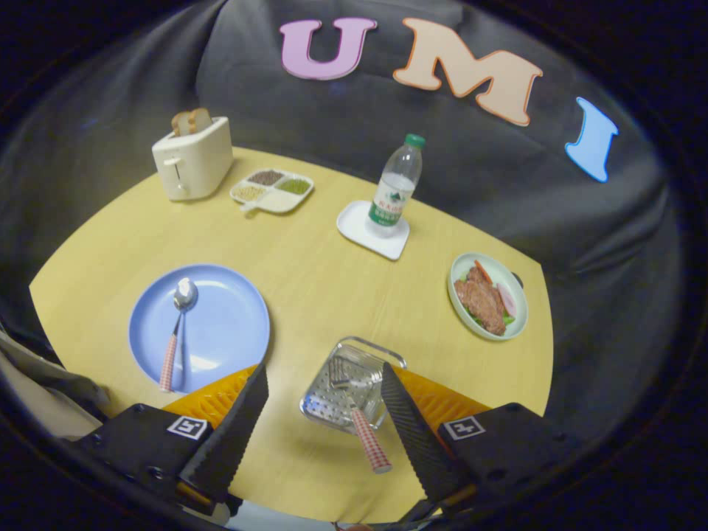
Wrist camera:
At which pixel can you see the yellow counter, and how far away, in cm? column 313, row 280, 37.1 cm
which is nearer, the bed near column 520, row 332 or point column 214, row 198 I can't see the bed here.
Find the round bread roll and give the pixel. I can't spot any round bread roll.
